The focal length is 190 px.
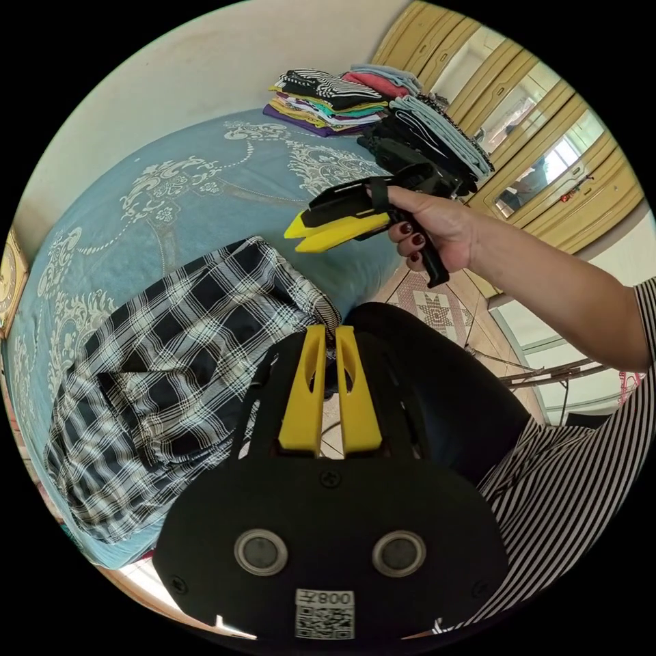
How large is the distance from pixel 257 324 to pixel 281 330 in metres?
0.035

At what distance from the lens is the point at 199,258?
0.911 ft

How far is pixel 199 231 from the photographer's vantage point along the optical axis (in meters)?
0.296

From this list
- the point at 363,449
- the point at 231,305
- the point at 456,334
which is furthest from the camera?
the point at 456,334

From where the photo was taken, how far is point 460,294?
4.735 feet

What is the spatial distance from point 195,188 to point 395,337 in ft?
1.873

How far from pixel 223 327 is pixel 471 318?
178.8 cm

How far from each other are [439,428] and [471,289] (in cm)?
187.3

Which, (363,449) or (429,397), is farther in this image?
(429,397)

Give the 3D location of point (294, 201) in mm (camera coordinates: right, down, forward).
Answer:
(-87, -306, 378)

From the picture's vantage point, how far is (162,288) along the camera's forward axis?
0.245 metres

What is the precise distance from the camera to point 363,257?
36.8cm

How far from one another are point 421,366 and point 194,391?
311 mm

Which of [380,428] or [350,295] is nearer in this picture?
[380,428]

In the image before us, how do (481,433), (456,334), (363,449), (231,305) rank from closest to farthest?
(363,449)
(481,433)
(231,305)
(456,334)

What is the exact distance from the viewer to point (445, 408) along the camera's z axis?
20.8 centimetres

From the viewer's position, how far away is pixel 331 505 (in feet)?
0.132

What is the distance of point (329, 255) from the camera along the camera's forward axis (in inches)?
13.54

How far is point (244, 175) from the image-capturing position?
368 mm

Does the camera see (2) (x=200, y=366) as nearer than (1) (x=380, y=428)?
No

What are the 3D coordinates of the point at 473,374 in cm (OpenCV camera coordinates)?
(19.8, 5.6, 22.2)

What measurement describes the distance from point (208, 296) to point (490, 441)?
45.0 centimetres

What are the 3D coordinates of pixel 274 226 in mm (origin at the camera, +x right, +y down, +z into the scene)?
(-116, -216, 340)
